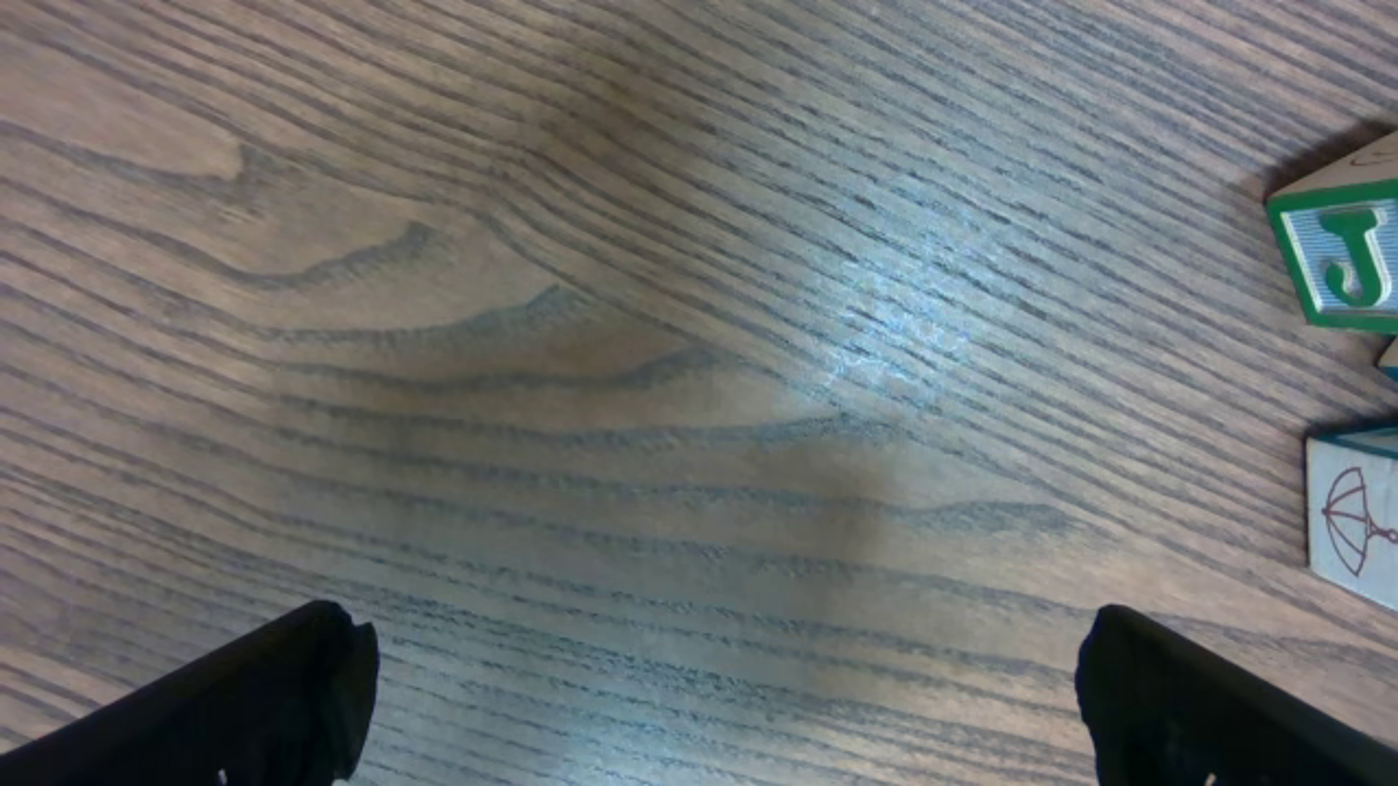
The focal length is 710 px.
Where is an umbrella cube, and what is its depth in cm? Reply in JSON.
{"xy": [1355, 507], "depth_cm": 14.0}
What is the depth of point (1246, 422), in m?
0.150
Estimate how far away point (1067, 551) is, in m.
0.154
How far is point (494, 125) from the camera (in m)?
0.140
